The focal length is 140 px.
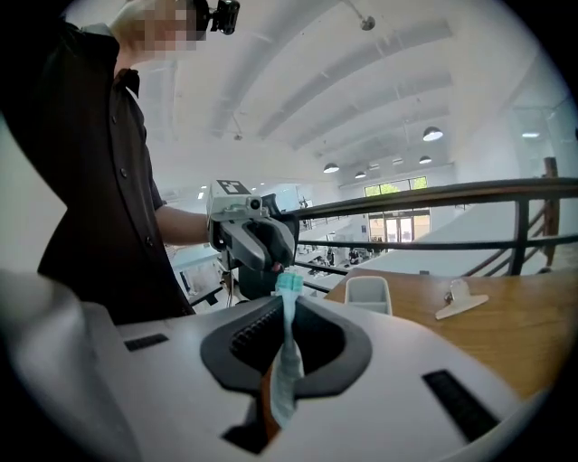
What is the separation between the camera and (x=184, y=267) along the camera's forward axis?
1.010 m

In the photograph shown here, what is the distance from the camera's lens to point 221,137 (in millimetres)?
3317

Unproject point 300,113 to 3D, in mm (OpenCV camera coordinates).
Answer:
(332, -3317, 3091)

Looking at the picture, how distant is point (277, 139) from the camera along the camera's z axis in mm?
4306

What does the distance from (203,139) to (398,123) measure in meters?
6.093

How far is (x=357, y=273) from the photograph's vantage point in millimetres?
508

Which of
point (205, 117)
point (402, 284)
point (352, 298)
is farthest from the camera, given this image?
point (205, 117)

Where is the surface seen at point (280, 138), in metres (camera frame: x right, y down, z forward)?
(-0.294, -3.304, 4.287)

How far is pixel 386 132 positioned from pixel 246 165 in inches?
197.30

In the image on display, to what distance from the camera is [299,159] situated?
17.448 feet

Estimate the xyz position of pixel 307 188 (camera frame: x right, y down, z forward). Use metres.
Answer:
(0.881, -2.071, 6.393)

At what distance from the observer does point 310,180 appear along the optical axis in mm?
6020

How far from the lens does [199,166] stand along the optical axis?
3.287m

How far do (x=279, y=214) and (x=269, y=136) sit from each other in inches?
179.06

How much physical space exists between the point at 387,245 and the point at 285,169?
516.1cm

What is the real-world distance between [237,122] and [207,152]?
1219 millimetres

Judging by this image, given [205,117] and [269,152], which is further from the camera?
[269,152]

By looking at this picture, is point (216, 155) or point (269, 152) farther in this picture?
point (269, 152)

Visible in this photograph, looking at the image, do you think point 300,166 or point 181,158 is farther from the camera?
point 300,166

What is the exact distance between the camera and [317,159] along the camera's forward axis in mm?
5915

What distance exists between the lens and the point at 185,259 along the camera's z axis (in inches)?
43.49

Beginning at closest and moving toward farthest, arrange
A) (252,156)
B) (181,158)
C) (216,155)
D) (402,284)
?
(402,284) → (181,158) → (216,155) → (252,156)

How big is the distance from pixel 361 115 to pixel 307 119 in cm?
163.8
